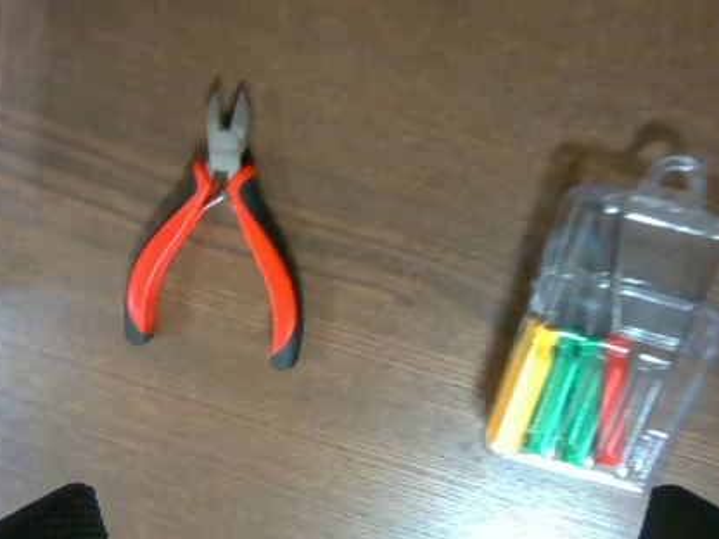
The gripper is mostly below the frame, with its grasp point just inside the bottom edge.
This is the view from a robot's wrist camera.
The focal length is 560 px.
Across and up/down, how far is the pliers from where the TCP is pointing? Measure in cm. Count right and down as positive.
(-5.9, -2.7)

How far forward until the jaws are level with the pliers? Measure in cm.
15.3

